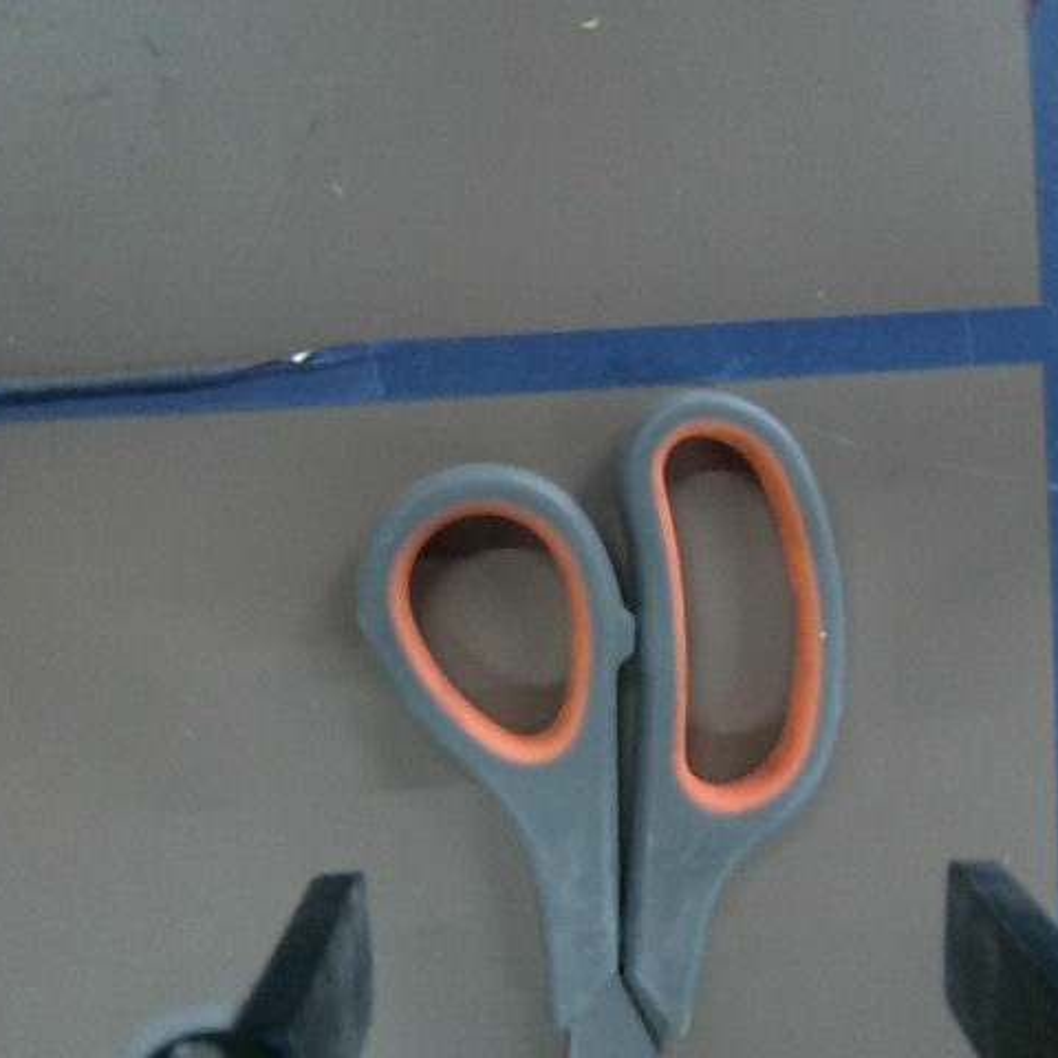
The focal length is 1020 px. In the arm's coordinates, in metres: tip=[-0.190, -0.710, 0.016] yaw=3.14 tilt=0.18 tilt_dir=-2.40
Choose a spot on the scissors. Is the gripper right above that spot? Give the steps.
Scissors: pixel (627, 942)
Going straight down, the gripper lands at: (643, 887)
Offset right in the picture ≈ -0.003 m
Offset up in the picture ≈ -0.010 m
Picture right, in the arm's axes = (cos(yaw), sin(yaw)) = (cos(3.14), sin(3.14)) = (-1.000, 0.002)
Picture up, in the arm's axes = (-sin(yaw), cos(yaw)) = (-0.002, -1.000)
Move = offset right × picture right + offset up × picture up = -0.003 × (-1.000, 0.002) + (-0.010) × (-0.002, -1.000) = (0.003, 0.010) m
Goal = tip + move = (-0.190, -0.710) + (0.003, 0.010) = (-0.187, -0.700) m
Distance to move = √(0.003² + 0.010²) = 0.010 m
Lined up (within 0.02 m)? 0.010 < 0.02, so yes
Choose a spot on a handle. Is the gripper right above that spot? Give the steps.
Handle: pixel (695, 825)
Going straight down, the gripper lands at: (643, 887)
Offset right in the picture ≈ 0.008 m
Offset up in the picture ≈ 0.010 m
Picture right, in the arm's axes = (cos(yaw), sin(yaw)) = (cos(3.14), sin(3.14)) = (-1.000, 0.002)
Picture up, in the arm's axes = (-sin(yaw), cos(yaw)) = (-0.002, -1.000)
Move = offset right × picture right + offset up × picture up = 0.008 × (-1.000, 0.002) + 0.010 × (-0.002, -1.000) = (-0.008, -0.010) m
Goal = tip + move = (-0.190, -0.710) + (-0.008, -0.010) = (-0.198, -0.720) m
Distance to move = √((-0.008)² + (-0.010)²) = 0.013 m
Lined up (within 0.02 m)? 0.013 < 0.02, so yes
